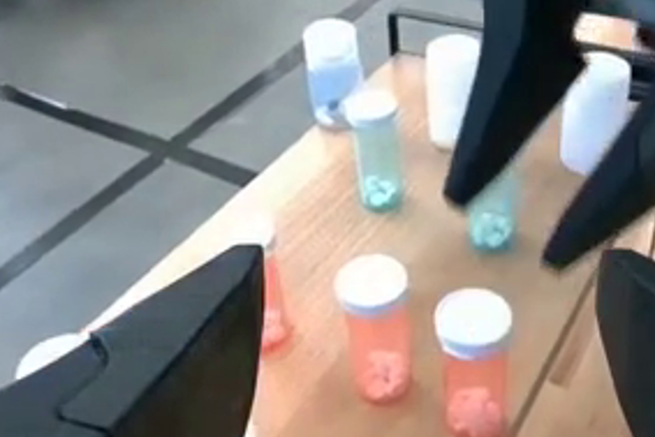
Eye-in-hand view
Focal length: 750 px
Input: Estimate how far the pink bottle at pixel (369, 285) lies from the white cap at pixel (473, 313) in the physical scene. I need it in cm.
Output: Approx. 4.1 cm.
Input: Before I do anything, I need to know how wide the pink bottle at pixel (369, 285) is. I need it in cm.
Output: Approx. 2.3 cm.
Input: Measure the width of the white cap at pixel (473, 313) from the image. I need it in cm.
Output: Approx. 2.6 cm.
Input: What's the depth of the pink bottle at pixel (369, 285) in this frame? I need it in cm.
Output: Approx. 27.7 cm.
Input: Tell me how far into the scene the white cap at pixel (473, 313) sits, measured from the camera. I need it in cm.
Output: Approx. 25.8 cm.
